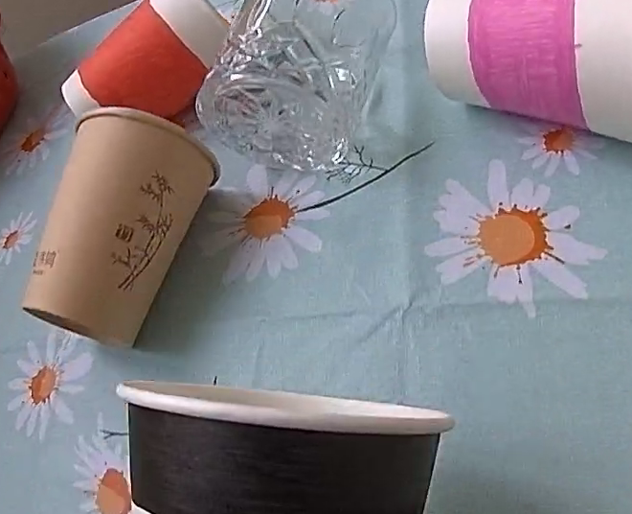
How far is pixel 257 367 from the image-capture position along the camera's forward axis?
0.733 feet

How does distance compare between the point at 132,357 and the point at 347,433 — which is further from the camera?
the point at 132,357

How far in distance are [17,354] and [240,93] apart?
17.5cm

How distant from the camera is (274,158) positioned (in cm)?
26.9

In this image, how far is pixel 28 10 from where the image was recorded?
934 mm

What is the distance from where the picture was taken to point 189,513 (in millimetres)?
92

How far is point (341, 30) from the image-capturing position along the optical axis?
23.3 centimetres

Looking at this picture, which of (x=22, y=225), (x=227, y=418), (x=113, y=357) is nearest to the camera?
(x=227, y=418)

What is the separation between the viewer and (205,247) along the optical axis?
0.873ft

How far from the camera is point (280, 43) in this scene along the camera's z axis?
0.228m

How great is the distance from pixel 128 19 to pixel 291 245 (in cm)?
15.8

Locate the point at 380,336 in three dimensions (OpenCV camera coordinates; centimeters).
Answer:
(2.4, 2.8, 21.3)

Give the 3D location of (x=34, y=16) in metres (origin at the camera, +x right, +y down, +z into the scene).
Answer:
(-0.501, -0.477, 0.951)

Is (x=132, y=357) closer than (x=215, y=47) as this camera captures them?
Yes

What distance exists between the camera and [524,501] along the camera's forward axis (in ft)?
0.540

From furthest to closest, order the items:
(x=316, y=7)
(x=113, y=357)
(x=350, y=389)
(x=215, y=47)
(x=215, y=47)
(x=113, y=357)
(x=316, y=7)
(x=350, y=389)

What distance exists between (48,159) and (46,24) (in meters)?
0.797

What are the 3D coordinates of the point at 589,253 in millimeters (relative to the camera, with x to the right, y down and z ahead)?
(100, -5, 201)

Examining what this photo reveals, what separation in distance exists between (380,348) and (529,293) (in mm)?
58

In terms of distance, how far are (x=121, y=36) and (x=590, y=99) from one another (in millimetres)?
225

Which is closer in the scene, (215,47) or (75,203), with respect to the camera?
(75,203)

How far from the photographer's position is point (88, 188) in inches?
8.81

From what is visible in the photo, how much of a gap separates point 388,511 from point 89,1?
4.146ft
